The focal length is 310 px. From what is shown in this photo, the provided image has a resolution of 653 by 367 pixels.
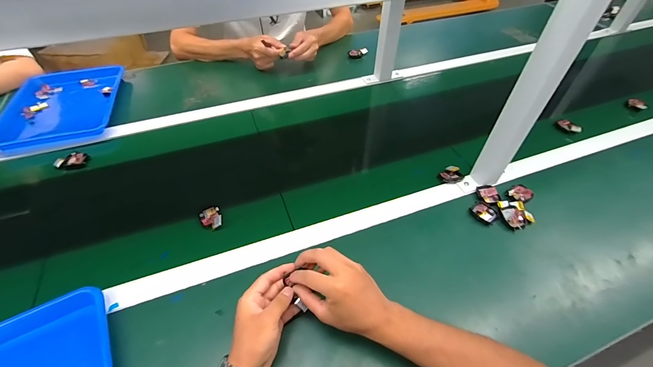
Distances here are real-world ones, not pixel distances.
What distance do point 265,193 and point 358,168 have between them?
655 mm

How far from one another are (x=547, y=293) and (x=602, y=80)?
3.554 feet

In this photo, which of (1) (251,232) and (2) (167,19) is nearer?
(2) (167,19)

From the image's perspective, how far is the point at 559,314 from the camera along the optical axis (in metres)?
0.46

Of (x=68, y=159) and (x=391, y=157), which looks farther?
(x=391, y=157)

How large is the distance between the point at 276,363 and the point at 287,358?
1.5 centimetres

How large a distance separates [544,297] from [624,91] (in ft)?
3.62

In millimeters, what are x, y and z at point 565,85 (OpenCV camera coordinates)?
(936, -384, 1209)

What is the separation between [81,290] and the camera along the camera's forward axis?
17.40 inches

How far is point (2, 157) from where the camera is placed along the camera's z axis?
2.183 ft

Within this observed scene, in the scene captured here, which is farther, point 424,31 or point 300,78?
point 424,31

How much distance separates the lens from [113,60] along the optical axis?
6.594 ft

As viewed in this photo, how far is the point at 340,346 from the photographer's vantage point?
430 mm

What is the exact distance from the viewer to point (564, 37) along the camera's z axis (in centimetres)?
40.2

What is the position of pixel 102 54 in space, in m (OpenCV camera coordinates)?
(-1.383, -0.795, 1.912)

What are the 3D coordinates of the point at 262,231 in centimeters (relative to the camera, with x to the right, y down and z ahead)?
(-11.7, 8.7, 56.3)

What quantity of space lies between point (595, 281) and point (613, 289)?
0.079 feet

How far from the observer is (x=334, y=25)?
1.01m

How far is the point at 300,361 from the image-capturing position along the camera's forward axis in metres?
0.42

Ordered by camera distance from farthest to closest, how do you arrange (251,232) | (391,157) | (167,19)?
(391,157) > (251,232) > (167,19)

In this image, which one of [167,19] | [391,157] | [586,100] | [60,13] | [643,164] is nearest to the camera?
[60,13]

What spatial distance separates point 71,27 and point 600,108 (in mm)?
1143

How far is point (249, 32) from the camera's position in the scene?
1020 mm
